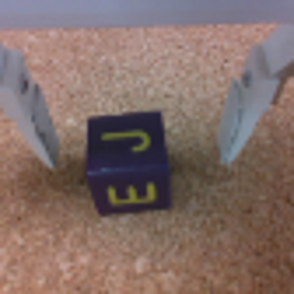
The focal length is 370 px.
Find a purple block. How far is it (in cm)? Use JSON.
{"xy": [127, 166], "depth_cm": 15.2}
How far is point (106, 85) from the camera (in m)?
0.235
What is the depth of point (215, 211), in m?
0.173
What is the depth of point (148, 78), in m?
0.237
